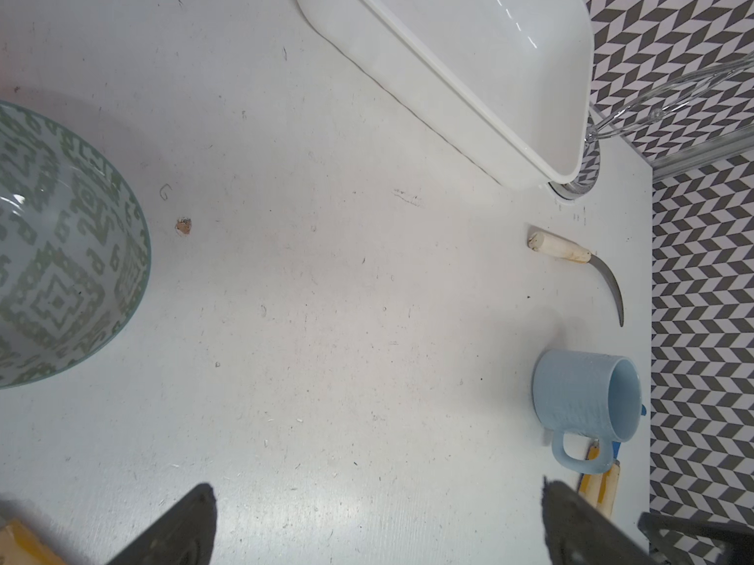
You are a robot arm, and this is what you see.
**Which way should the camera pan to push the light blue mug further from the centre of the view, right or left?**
left

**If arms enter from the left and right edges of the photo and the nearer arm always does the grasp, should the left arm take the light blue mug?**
no

